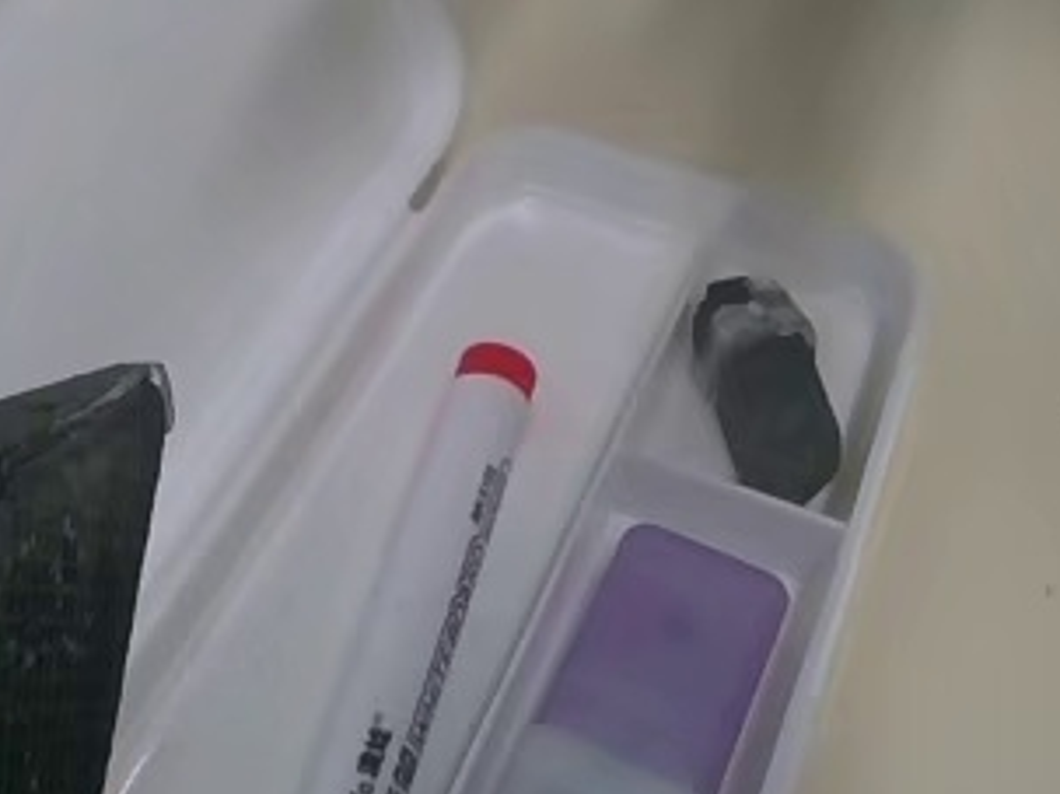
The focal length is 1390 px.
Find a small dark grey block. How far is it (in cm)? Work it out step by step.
Pixel: (767, 386)
Edge pixels: (711, 405), (819, 377)
Size in the image = √((819 − 711)² + (405 − 377)²) = 112 px
Real size ≈ 1.8 cm
Distance = focal length × real size ÷ size in the image = 1390 × 1.8 ÷ 112 = 22.3 cm
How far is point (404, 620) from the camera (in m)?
0.203
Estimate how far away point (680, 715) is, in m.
0.200
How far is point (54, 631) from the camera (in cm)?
7.9
